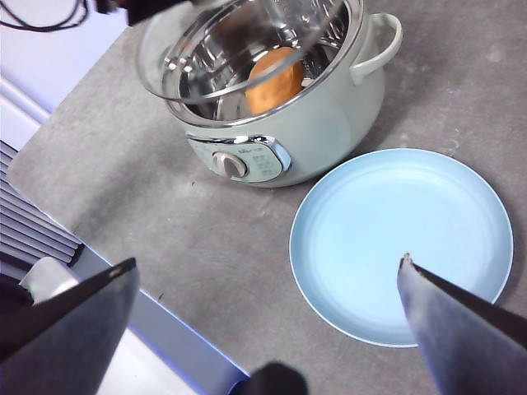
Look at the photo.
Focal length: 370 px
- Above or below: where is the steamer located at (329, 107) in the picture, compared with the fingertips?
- above
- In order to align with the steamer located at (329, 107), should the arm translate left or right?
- right
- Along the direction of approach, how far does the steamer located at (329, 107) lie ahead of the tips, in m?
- approx. 0.245 m
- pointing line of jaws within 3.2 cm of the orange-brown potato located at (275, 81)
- no
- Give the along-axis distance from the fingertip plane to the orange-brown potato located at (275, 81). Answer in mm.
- approx. 313 mm
